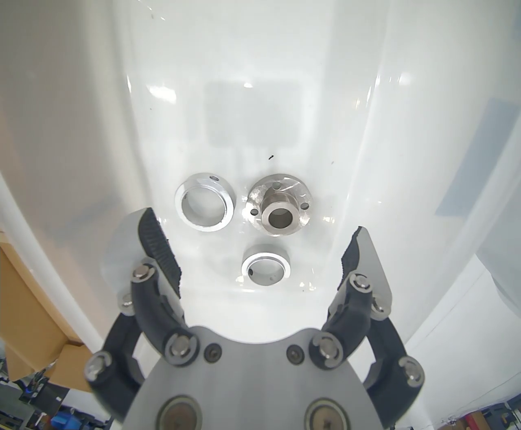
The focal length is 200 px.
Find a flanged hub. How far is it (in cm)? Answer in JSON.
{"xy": [260, 195], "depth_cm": 16.2}
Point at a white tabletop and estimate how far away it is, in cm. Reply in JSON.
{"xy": [285, 101], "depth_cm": 13.3}
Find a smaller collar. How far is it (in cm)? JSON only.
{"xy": [265, 253], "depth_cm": 18.6}
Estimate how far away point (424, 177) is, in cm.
15.4
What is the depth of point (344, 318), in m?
0.068
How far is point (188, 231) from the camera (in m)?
0.190
